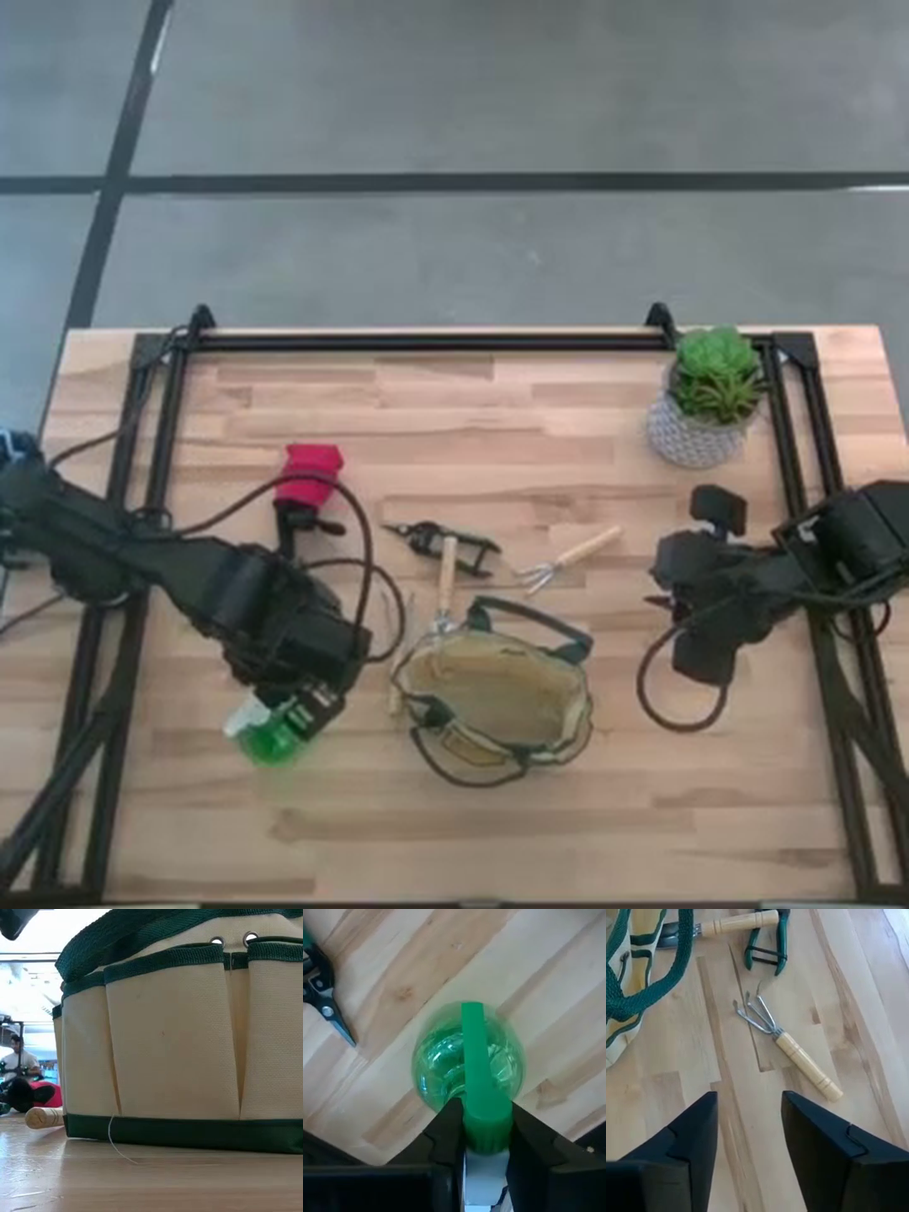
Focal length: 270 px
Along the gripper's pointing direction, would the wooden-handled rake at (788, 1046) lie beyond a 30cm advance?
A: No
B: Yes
A: No
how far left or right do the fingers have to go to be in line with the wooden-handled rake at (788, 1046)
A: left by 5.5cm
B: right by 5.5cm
B: right by 5.5cm
